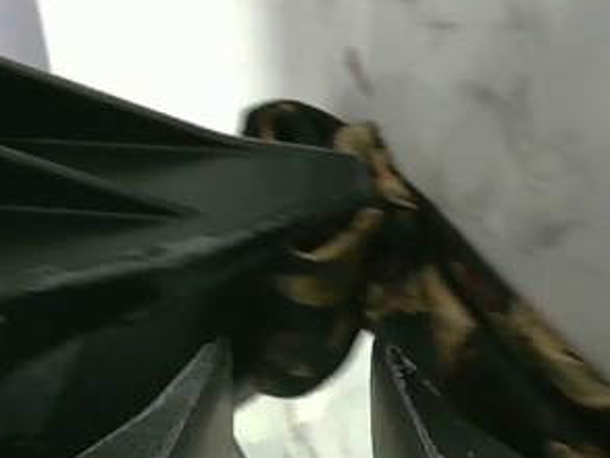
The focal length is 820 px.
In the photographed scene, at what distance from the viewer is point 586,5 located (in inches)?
4.19

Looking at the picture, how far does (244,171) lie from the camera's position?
15.3cm

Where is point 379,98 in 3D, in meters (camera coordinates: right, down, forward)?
(0.015, -0.026, 0.161)

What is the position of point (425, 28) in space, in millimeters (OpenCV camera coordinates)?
(21, -34, 140)

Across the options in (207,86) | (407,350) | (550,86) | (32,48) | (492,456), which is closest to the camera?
(492,456)

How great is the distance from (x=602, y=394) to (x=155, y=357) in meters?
0.084

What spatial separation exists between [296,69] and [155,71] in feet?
0.402

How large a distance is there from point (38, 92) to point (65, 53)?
1.025 feet

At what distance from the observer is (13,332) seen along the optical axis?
0.377ft

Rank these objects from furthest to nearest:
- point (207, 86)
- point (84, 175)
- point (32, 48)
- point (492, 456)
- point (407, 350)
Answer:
point (32, 48)
point (207, 86)
point (407, 350)
point (84, 175)
point (492, 456)

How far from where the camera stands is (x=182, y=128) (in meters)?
0.155

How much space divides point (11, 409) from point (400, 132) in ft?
0.291

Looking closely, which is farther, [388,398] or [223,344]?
[223,344]

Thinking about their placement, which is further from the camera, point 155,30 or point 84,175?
point 155,30

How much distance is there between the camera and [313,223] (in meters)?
0.146

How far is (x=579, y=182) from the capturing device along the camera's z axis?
0.117 metres

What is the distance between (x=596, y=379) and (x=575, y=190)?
30 mm

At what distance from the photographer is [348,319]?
0.545 ft

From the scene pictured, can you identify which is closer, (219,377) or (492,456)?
(492,456)

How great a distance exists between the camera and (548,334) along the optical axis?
0.133 m

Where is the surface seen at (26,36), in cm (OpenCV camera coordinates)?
(-18.2, -12.6, 53.5)

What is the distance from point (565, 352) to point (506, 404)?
0.57 inches

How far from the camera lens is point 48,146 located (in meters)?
0.156
